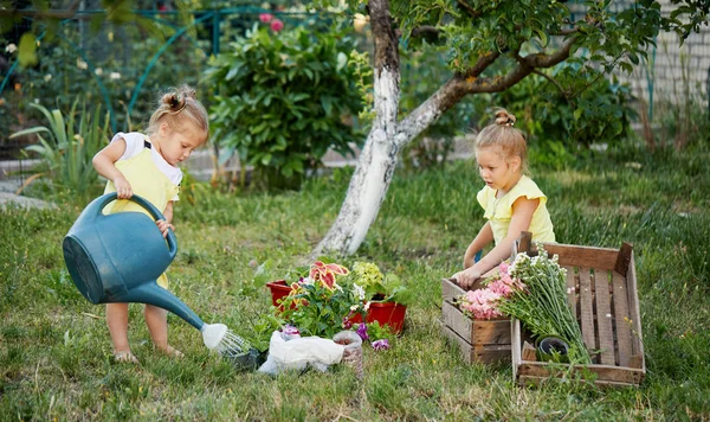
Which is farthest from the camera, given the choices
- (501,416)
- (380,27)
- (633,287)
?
(380,27)

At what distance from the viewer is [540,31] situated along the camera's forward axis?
3.83 meters

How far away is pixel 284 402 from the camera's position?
2.85 metres

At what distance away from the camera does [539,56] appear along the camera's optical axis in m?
4.61

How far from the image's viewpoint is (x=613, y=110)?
462 cm

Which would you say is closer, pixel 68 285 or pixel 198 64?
pixel 68 285

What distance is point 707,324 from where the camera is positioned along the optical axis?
12.6ft

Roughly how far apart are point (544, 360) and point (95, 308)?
224 cm

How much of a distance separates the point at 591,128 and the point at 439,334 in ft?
5.50

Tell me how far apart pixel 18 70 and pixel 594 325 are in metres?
6.09

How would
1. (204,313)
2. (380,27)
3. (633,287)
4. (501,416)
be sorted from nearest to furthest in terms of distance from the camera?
(501,416) < (633,287) < (204,313) < (380,27)

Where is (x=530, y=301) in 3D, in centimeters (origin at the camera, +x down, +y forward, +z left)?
(36, 324, -69)

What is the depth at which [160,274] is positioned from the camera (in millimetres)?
3182

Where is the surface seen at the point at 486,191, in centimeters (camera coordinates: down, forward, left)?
(-10, 408, -66)

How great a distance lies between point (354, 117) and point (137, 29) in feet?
22.1

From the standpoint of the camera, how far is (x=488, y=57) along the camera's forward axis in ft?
15.3

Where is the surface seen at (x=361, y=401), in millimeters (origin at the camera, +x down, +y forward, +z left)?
(688, 2967, -24)

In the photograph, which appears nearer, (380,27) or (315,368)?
(315,368)

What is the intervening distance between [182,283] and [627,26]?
8.92 feet

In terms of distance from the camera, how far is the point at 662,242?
505 centimetres

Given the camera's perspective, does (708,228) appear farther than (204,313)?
Yes

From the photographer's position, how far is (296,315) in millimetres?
3412

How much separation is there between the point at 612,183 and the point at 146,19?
5.93 metres
